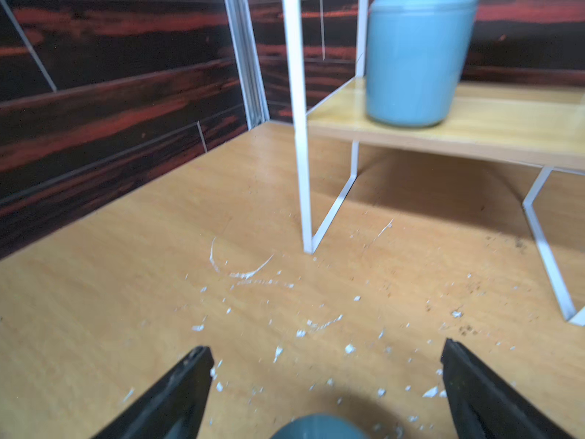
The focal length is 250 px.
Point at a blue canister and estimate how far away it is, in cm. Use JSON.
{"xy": [418, 31], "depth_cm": 16.5}
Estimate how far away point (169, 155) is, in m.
0.573
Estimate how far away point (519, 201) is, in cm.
39.9
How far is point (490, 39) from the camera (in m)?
0.442
